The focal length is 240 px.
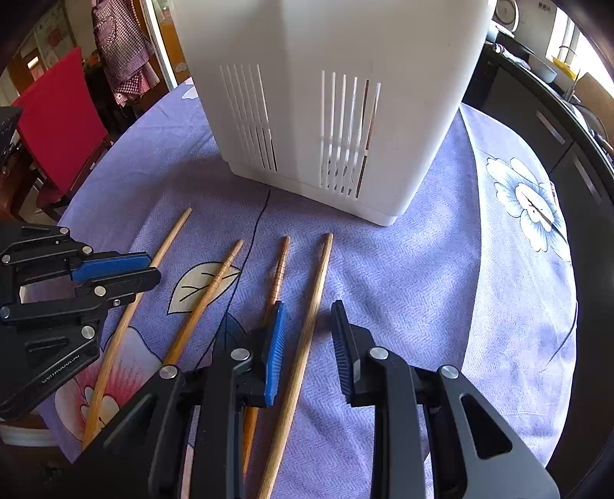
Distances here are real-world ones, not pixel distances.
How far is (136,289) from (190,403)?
0.284 feet

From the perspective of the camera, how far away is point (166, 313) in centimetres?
13.0

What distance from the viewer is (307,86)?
0.266 ft

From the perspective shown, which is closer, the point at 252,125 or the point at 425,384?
the point at 425,384

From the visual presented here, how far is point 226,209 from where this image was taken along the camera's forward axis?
6.33 inches

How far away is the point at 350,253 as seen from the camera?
14.4 centimetres

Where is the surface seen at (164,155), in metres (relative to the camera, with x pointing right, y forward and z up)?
(-0.143, 0.195, 0.099)

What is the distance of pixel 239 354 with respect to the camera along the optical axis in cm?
7.6

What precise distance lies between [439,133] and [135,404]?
0.477ft

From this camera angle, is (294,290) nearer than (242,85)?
No

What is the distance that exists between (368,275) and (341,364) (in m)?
0.07

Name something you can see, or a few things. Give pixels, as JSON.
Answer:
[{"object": "red chair", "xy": [57, 114]}]

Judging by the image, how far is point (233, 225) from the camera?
0.15 meters

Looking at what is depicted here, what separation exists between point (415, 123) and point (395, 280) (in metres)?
0.09

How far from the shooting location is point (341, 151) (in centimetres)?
10.8

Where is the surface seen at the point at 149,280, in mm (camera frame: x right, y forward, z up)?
(-100, 127, -17)

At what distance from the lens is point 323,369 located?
116mm
